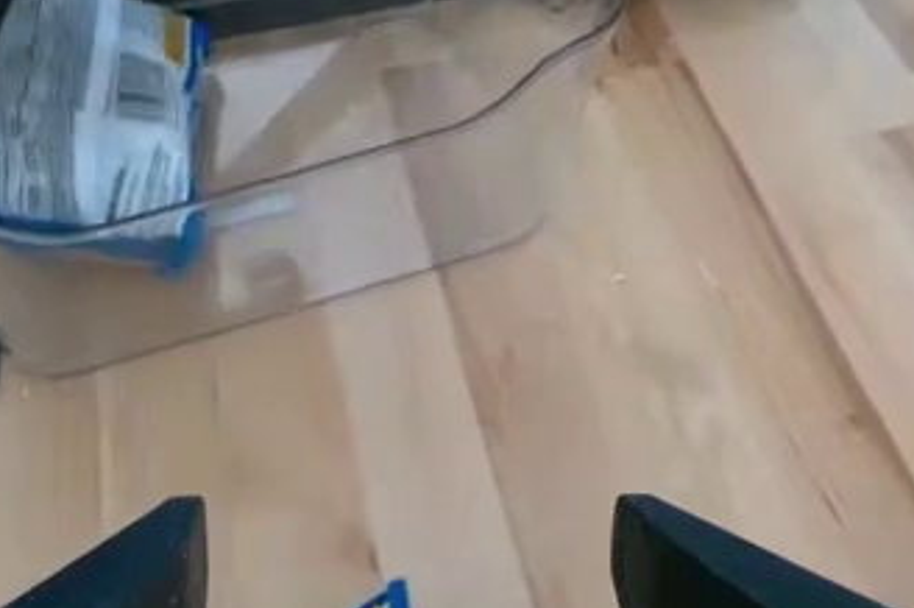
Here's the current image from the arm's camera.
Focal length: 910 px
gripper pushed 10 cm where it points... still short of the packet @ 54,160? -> Yes.
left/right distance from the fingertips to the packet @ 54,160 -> Approximately 0.106 m left.
